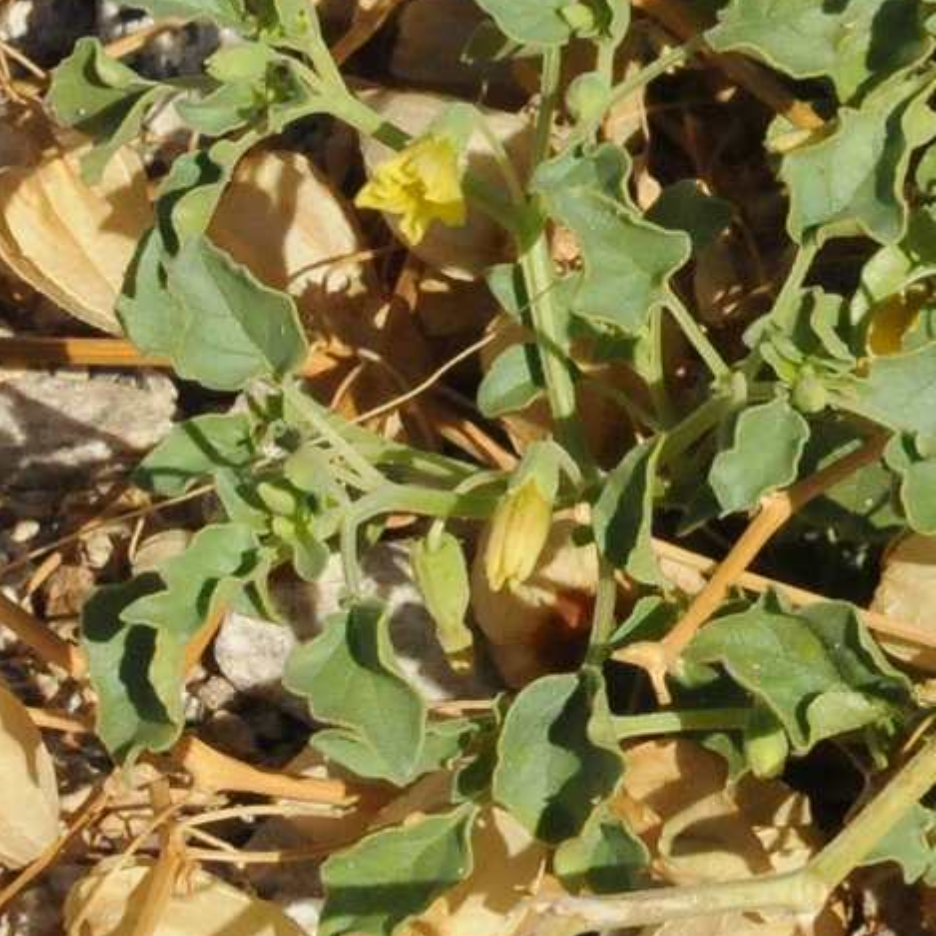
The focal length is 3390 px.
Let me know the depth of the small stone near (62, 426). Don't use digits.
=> Forty-two centimetres
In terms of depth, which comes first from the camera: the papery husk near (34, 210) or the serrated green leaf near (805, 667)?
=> The serrated green leaf
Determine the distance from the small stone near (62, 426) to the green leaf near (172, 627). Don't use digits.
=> Eight centimetres
